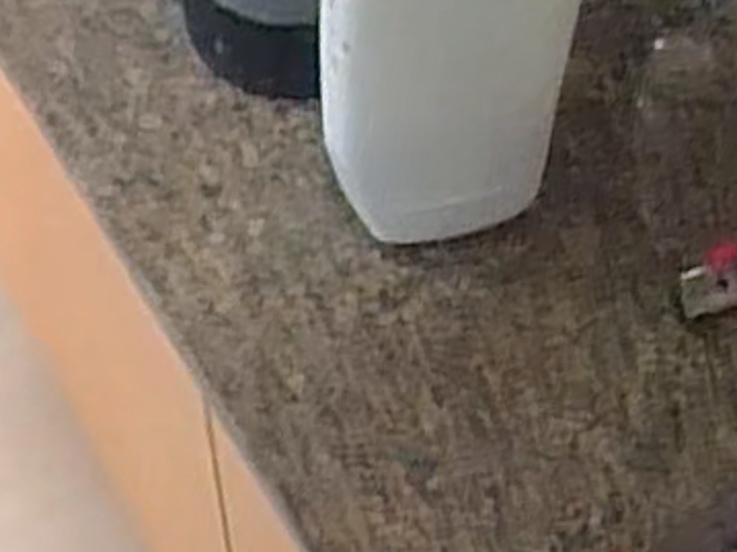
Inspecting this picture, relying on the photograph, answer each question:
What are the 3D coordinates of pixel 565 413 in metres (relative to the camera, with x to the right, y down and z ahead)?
(0.074, 0.052, 0.484)

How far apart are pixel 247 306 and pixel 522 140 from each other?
0.407 ft

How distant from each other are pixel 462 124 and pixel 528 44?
40mm

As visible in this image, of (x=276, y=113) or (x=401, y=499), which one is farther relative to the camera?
(x=276, y=113)

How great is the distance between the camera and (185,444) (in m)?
1.767

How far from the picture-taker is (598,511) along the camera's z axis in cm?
46.3

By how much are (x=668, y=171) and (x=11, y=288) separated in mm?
1286

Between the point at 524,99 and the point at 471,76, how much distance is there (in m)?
0.024

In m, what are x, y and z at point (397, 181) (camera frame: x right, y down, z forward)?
(0.011, -0.035, 0.484)

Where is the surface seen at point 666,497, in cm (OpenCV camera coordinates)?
(10.9, 8.1, 46.7)

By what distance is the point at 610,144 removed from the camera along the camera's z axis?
56.1cm

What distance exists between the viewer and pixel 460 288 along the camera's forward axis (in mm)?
514

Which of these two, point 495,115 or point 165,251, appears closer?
point 495,115

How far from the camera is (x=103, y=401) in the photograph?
174.3 cm

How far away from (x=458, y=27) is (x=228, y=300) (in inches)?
5.80

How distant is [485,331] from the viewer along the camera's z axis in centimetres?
50.0

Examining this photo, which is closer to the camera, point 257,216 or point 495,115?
point 495,115

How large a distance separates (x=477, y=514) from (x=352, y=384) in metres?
0.068

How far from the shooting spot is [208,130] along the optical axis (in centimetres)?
55.0

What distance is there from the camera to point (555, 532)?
0.458m

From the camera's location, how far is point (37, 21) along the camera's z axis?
583 millimetres
